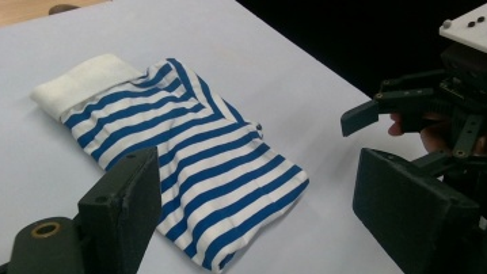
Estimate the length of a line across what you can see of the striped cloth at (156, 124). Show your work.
Physical size ≈ 21.4 cm
Opposite edges: (92, 58), (258, 229)
Size in the image = sqrt((258 - 92)^2 + (229 - 58)^2) = 238 px
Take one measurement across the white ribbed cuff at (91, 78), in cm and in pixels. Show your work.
Physical size ≈ 8.4 cm
Opposite edges: (42, 106), (124, 61)
Size in the image = sqrt((124 - 42)^2 + (106 - 61)^2) = 94 px
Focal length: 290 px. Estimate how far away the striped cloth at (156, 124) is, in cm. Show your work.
Distance = focal length * physical size / size in the image = 290 * 21.4 / 238 = 26.1 cm
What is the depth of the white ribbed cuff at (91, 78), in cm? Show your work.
Distance = focal length * physical size / size in the image = 290 * 8.4 / 94 = 25.9 cm
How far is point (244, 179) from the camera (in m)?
0.273
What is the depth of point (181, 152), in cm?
26.2
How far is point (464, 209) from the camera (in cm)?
6.7
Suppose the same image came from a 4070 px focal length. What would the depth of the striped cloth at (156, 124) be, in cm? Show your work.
Distance = focal length * physical size / size in the image = 4070 * 21.4 / 238 = 366.0 cm
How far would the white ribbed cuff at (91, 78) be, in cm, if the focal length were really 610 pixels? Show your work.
Distance = focal length * physical size / size in the image = 610 * 8.4 / 94 = 54.5 cm
